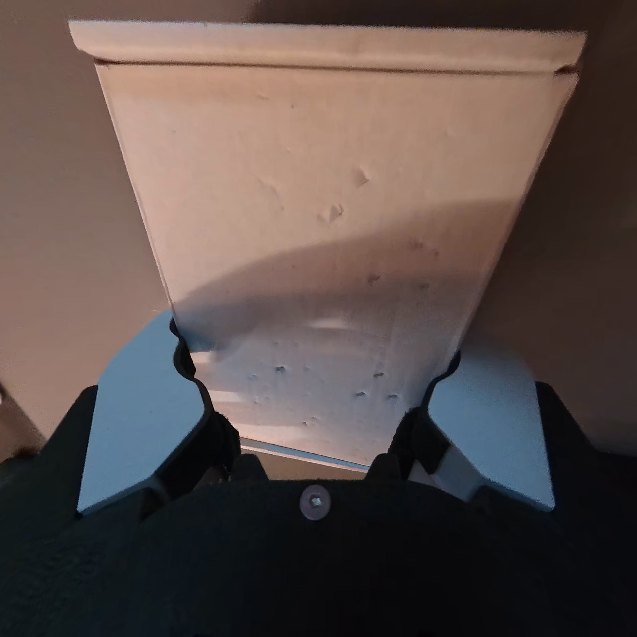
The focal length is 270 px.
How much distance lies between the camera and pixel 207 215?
7.6 centimetres

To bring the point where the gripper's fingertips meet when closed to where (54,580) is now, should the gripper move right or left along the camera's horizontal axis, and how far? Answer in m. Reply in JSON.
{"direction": "left", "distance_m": 0.042}

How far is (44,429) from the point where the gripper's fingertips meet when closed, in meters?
0.344

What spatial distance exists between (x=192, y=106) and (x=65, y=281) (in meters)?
0.186

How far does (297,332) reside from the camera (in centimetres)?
9.3

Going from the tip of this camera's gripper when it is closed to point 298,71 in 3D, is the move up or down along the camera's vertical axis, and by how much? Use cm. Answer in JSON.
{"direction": "up", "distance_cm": 4.1}

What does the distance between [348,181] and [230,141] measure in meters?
0.030

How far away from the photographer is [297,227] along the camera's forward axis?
0.073 meters

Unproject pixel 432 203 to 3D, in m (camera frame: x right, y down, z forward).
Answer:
(0.027, -0.027, 0.064)

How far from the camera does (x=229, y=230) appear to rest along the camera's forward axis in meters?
0.077

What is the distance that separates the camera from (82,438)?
0.064 metres

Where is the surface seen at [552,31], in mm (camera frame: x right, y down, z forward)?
(79, -97, 90)

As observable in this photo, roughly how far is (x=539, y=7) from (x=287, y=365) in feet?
0.488

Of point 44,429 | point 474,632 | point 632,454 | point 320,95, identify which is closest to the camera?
point 474,632

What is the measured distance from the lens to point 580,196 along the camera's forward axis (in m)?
0.111

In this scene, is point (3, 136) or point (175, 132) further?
point (3, 136)

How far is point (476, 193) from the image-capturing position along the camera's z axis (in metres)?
0.061

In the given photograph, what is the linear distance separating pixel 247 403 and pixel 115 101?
4.22 inches

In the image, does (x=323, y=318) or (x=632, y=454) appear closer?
(x=323, y=318)

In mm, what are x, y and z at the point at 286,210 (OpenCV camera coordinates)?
(-8, -29, 71)

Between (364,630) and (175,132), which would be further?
(175,132)

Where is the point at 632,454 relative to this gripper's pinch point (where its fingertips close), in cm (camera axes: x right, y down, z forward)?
(20.0, 9.6, 2.6)

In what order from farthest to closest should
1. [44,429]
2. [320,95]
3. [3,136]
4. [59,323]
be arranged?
1. [44,429]
2. [59,323]
3. [3,136]
4. [320,95]

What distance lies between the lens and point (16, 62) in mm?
122

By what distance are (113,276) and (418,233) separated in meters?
0.188

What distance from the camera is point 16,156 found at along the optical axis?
5.65 inches

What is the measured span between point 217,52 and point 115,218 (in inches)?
5.32
